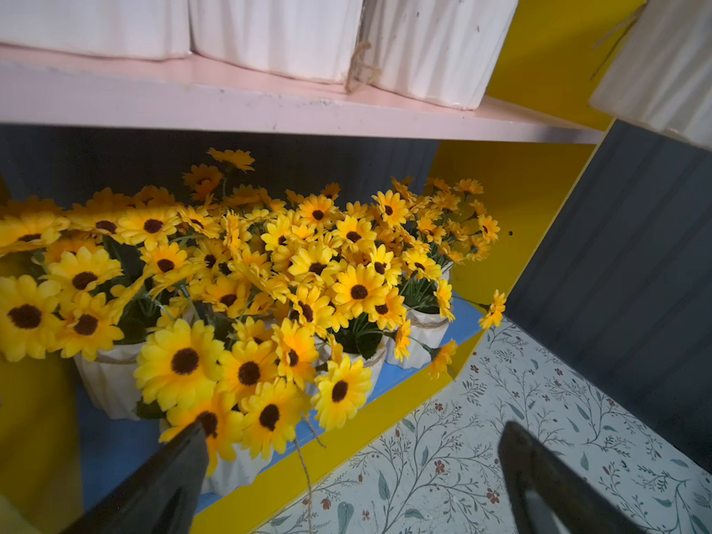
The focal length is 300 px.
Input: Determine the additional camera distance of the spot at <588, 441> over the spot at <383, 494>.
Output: 5.1 in
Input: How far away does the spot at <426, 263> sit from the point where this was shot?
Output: 10.8 in
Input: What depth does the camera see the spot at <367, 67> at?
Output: 6.5 in
